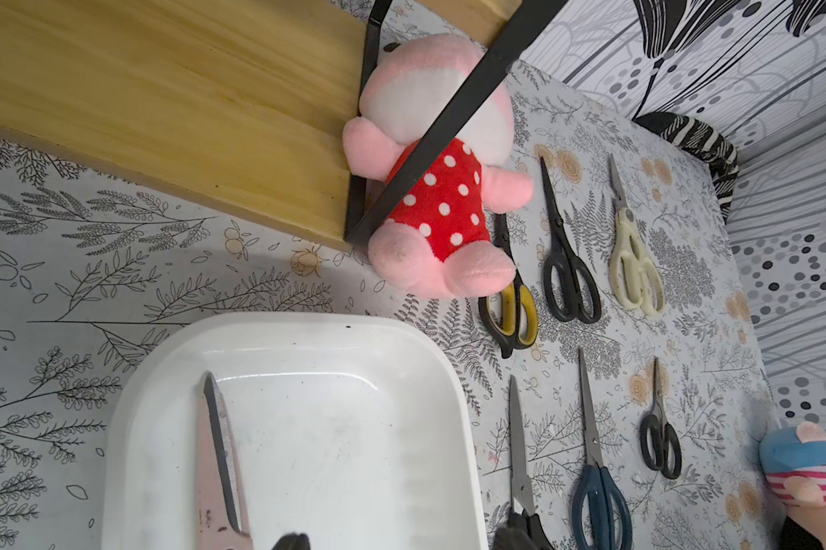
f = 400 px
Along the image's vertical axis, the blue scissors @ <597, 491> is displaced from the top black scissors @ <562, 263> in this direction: down.
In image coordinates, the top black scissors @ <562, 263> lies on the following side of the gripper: right.
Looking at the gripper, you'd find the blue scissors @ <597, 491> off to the right in this shot.
